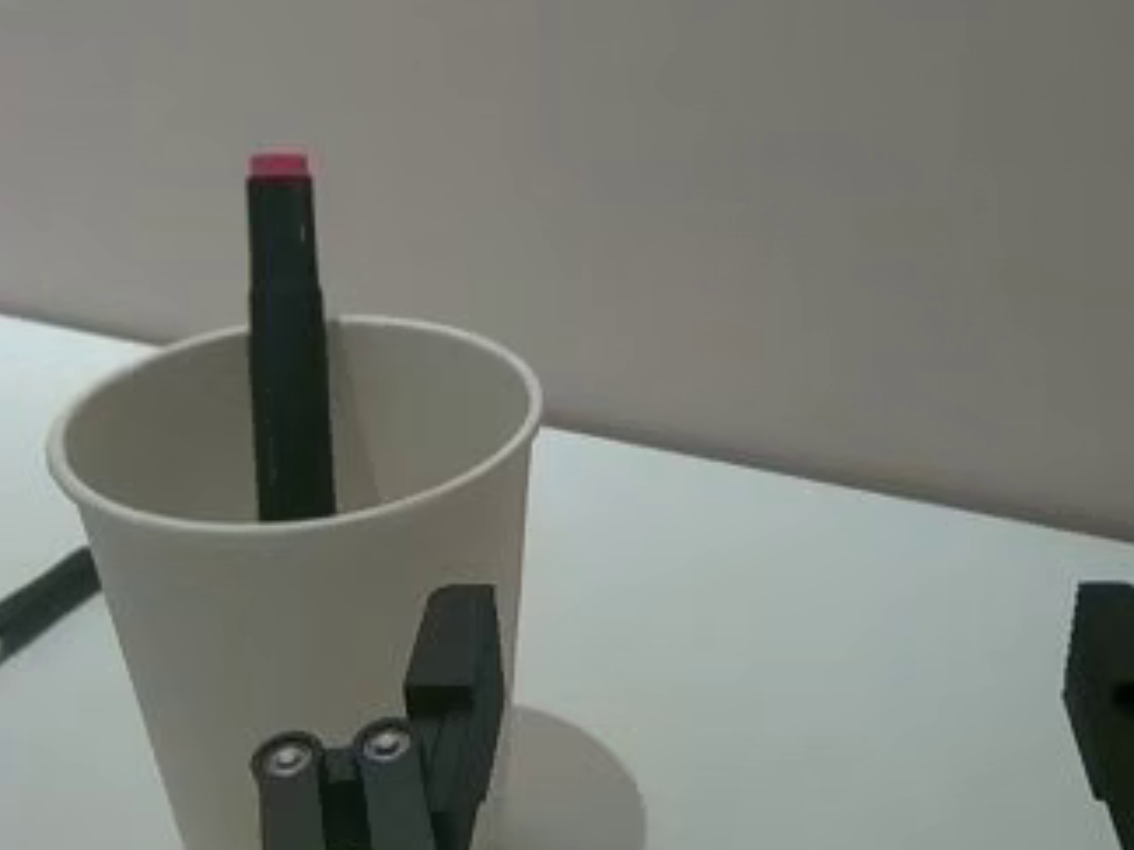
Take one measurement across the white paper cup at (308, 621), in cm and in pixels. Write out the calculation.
Actual span ≈ 7.3 cm
Opposite edges: (134, 683), (520, 548)
Apparent span = √((520 − 134)² + (683 − 548)²) = 409 px
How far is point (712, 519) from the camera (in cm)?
44.4
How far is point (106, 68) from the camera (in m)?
0.52
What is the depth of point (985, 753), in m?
0.34
